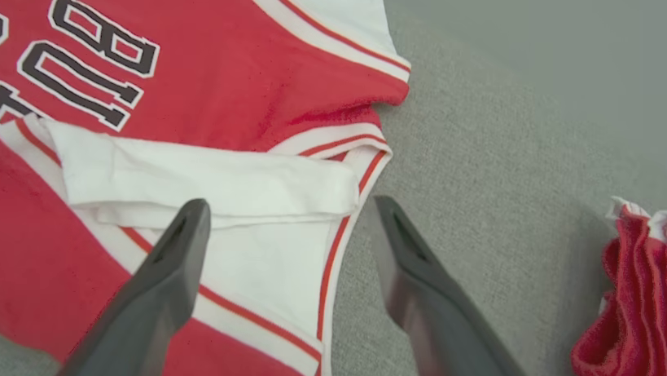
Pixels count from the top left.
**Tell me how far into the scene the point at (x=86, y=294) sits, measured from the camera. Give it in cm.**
14.8 cm.

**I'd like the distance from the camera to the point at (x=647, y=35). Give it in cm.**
57.8 cm.

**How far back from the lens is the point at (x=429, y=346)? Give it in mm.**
75 mm.

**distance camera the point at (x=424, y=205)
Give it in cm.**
23.5 cm.

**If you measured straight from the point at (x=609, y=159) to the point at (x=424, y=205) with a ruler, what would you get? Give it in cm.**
18.7 cm.

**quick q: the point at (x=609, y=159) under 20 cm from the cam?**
No.

